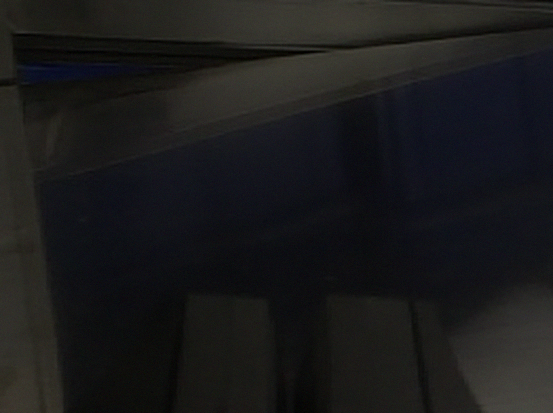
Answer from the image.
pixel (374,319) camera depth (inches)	4.3
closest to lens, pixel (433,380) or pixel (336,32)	pixel (433,380)
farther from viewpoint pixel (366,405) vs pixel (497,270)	pixel (497,270)
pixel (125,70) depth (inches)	30.6
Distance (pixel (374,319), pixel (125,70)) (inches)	27.1
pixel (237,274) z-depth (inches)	18.1
